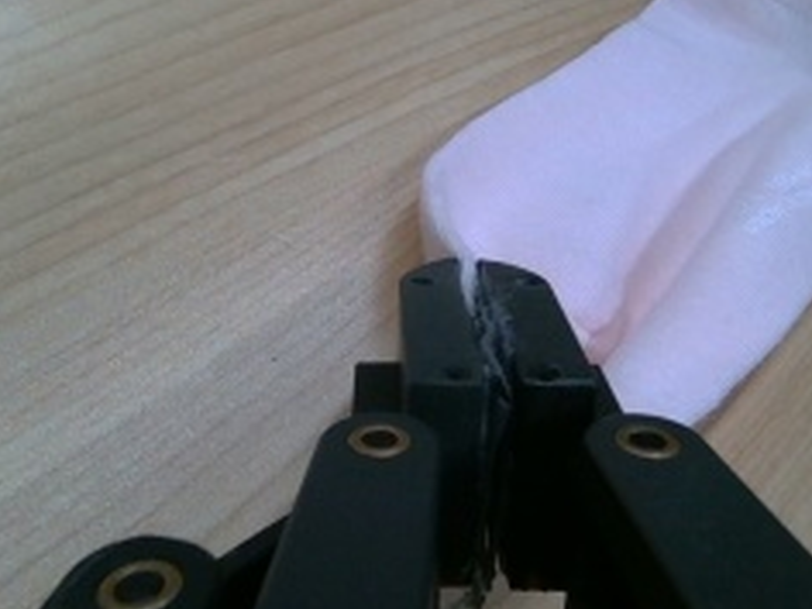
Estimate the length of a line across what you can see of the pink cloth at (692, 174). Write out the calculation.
Actual size ≈ 6.8 cm
Edges: (589, 53), (804, 304)
Apparent size = √((804 - 589)² + (304 - 53)²) = 330 px
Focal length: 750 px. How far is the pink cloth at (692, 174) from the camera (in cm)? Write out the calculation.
Depth = focal length · actual size / apparent size = 750 · 6.8 / 330 = 15.5 cm
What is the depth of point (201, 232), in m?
0.115
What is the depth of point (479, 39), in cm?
15.8
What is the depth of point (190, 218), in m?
0.116
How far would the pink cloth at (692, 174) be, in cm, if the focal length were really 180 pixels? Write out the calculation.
Depth = focal length · actual size / apparent size = 180 · 6.8 / 330 = 3.7 cm
